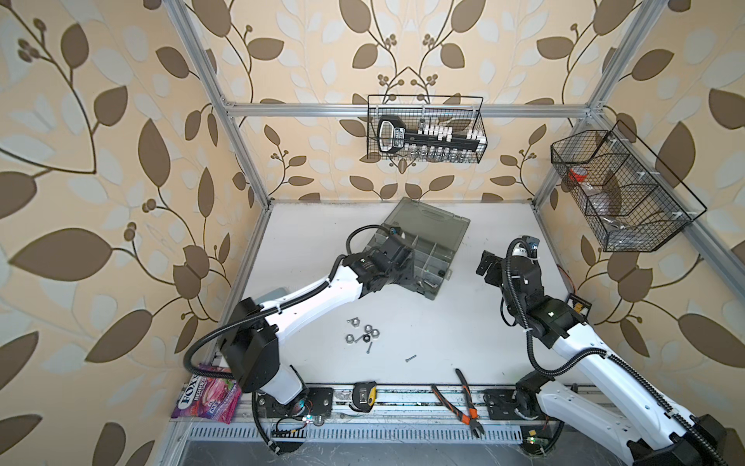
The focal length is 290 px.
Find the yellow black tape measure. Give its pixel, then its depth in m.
(362, 391), 0.745 m
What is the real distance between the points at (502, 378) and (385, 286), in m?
0.49
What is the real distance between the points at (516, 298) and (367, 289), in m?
0.29
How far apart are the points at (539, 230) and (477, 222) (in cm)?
24.2
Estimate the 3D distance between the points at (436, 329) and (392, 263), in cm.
42.0
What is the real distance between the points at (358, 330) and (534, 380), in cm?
48.8
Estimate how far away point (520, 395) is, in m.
0.66
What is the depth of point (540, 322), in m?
0.53
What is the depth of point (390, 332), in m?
0.89
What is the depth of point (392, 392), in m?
0.78
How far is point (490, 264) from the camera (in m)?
0.70
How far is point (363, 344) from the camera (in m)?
0.86
